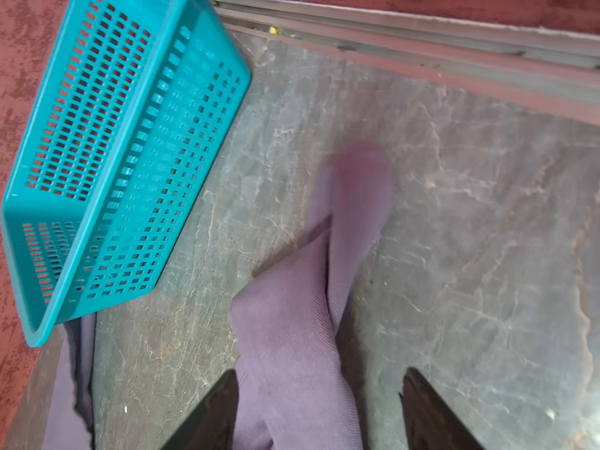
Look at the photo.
**Which image half, right or left, should the arm drop a lid in so it is on the other side from the part of the teal basket at (144, 87)?**
Right.

**To shove the teal basket at (144, 87) toward the middle of the image, which side of it do you press on, left or right?**
Left.

